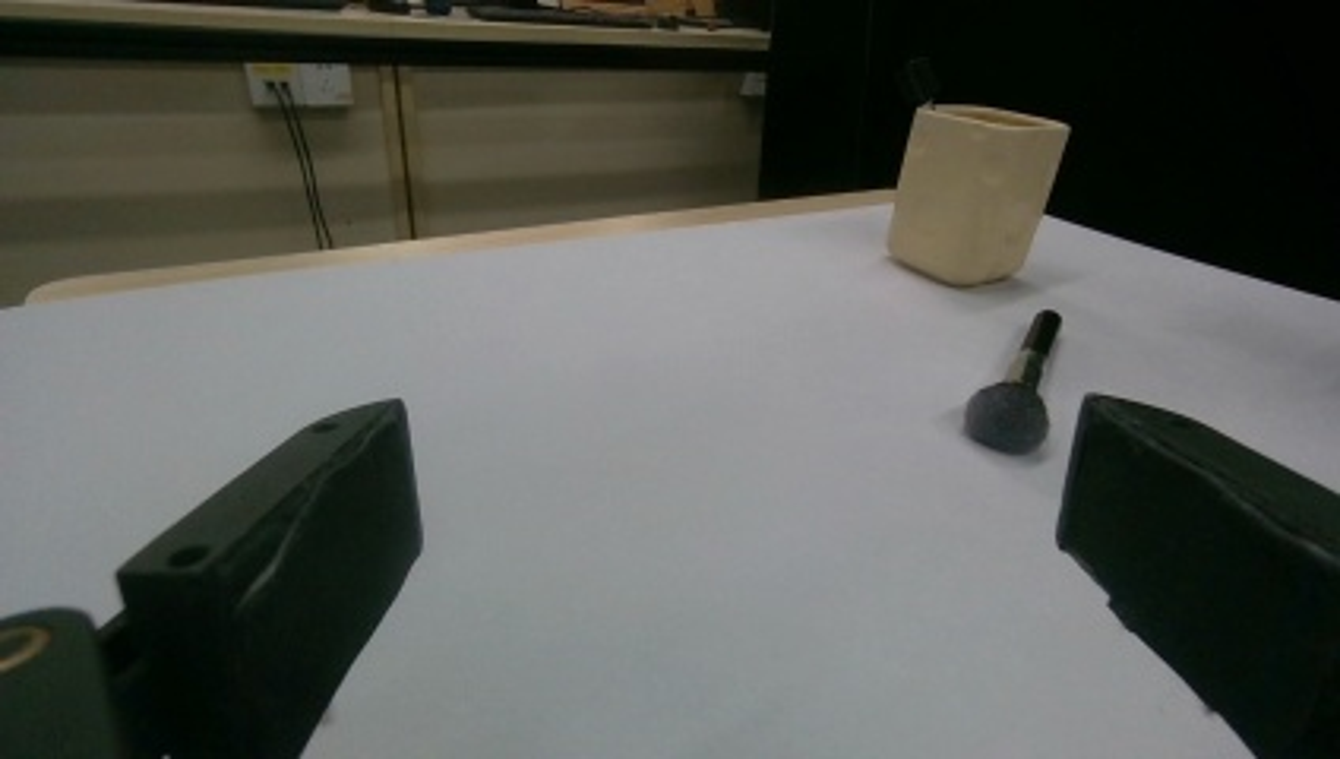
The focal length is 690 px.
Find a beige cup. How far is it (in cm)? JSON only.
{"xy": [984, 150], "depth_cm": 42.9}
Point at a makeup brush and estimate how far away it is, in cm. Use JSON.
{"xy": [1006, 422], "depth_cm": 29.7}
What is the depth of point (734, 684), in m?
0.19
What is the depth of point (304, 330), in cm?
35.0
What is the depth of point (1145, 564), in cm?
8.2
